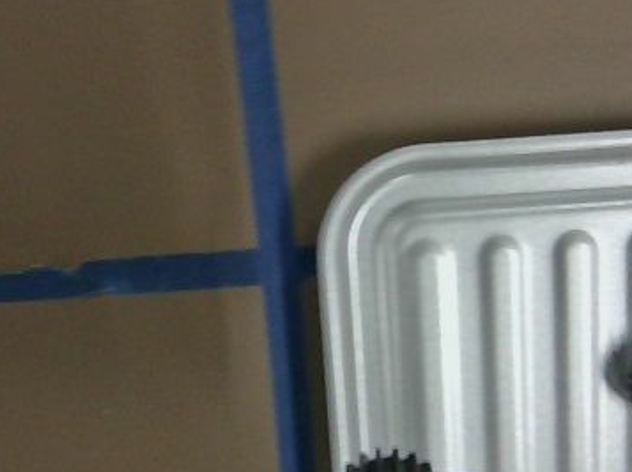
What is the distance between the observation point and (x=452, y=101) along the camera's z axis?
0.214m

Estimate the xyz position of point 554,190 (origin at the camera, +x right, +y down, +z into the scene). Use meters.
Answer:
(0.063, -0.012, 0.217)

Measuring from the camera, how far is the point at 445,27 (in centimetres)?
21.1

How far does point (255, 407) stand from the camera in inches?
8.90

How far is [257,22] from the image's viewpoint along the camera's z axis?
20.9 cm

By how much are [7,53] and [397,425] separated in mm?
141

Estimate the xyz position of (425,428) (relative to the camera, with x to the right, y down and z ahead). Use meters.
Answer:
(0.030, 0.053, 0.227)

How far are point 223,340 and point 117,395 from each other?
0.033 metres

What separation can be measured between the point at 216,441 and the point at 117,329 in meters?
0.041

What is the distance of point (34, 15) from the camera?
20.7 centimetres

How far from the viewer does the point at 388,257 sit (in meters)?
0.218

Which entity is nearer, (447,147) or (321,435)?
(447,147)

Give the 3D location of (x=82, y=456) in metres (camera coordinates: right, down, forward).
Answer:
(-0.064, 0.061, 0.227)

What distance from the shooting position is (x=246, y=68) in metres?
0.211

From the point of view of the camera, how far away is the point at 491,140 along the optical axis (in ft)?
0.692

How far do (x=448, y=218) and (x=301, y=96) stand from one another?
1.97 inches

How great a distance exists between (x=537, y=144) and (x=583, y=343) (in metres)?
0.057

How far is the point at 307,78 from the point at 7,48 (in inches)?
2.98

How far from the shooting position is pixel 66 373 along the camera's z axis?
22.3 centimetres
